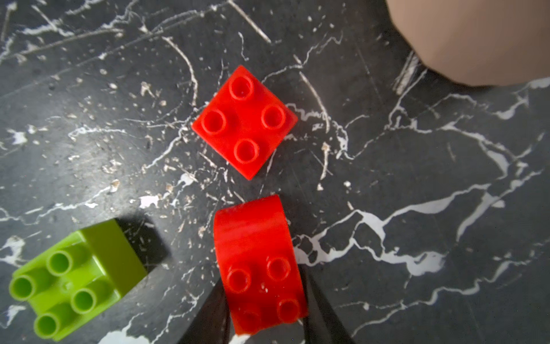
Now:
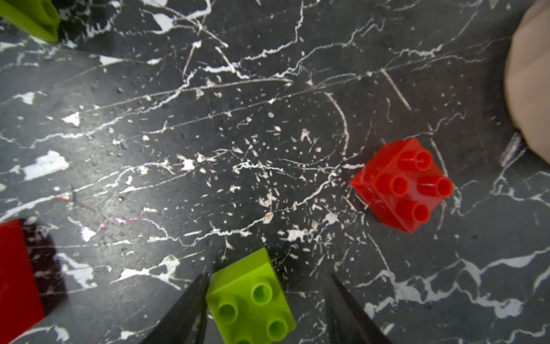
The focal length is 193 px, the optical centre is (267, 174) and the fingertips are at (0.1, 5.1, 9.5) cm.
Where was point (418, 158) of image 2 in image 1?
[237, 87]
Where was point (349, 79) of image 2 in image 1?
[189, 18]
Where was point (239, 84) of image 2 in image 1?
[64, 42]
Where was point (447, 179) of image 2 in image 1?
[278, 108]
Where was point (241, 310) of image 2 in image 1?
[44, 283]
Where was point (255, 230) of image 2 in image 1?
[101, 200]
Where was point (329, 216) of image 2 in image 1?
[185, 176]
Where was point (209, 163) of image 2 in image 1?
[41, 133]
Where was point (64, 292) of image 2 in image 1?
out of view
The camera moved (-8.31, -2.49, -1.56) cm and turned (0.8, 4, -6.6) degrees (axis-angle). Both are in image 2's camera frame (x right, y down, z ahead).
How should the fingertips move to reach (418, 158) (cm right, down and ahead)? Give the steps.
Same point in image 1: (237, 87)
Lens distortion: small
Without the rotation = (237, 87) rotated by (-0.8, -4, 6.6) degrees = (233, 86)
Disparity in x = 233 - 418 = -185 px
Pixels from centre = 233 - 267 = -34 px
Depth = (focal length · move right - pixels from centre · move ahead) / disparity = (193 · (-8.31) - (-34) · (-1.56)) / (-185) = (-1603.83 - 53.04) / (-185) = -1656.87 / (-185) = 9.0 cm
Right of the camera = (x - centre x) · depth / focal length = (418 - 267) · 9.0 / 193 = 7.0 cm
Down from the camera = (y - centre y) · depth / focal length = (158 - 174) · 9.0 / 193 = -0.7 cm
Offset = (right, down, depth) - fingertips = (7.0, -0.7, 9.0) - (0.1, 5.1, 9.5) = (6.9, -5.8, -0.5) cm
Would the fingertips close on that exact spot? no
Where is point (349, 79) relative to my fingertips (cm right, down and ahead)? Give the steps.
Same point in image 1: (189, 18)
Lens distortion: small
Without the rotation = (189, 18) rotated by (-0.8, -4, 6.6) degrees = (193, 9)
Disparity in x = 193 - 349 = -156 px
Pixels from centre = 193 - 267 = -74 px
Depth = (focal length · move right - pixels from centre · move ahead) / disparity = (193 · (-8.31) - (-74) · (-1.56)) / (-156) = (-1603.83 - 115.44) / (-156) = -1719.27 / (-156) = 11.0 cm
Right of the camera ≈ 4.7 cm
Down from the camera ≈ -5.0 cm
Offset = (right, down, depth) - fingertips = (4.7, -5.0, 11.0) - (0.1, 5.1, 9.5) = (4.6, -10.1, 1.5) cm
Would the fingertips close on that exact spot? no
